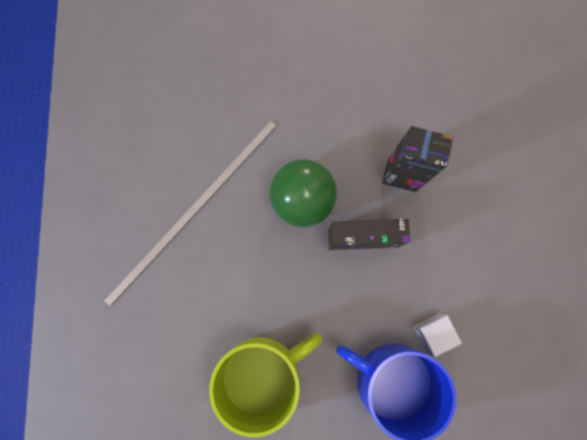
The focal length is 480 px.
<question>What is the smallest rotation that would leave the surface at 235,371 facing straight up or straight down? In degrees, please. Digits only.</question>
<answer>0</answer>
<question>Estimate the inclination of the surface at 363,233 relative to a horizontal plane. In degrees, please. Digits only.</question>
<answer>0</answer>
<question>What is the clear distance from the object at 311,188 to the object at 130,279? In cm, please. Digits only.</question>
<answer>5.1</answer>
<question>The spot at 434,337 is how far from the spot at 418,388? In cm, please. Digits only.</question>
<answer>6.3</answer>
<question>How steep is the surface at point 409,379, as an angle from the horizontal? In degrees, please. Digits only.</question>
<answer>0</answer>
